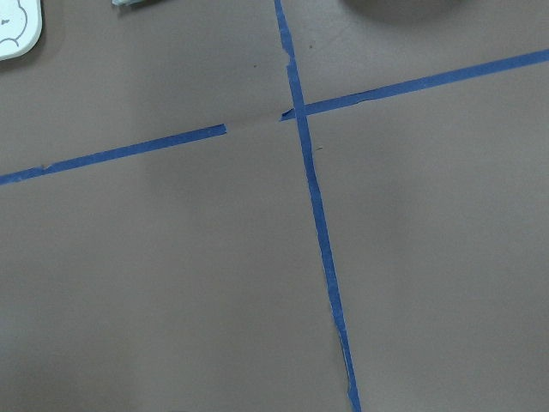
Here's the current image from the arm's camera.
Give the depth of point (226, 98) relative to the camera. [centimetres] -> 37.7
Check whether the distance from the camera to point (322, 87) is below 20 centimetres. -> no
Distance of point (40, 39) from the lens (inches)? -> 16.2
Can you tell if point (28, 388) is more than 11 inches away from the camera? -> yes
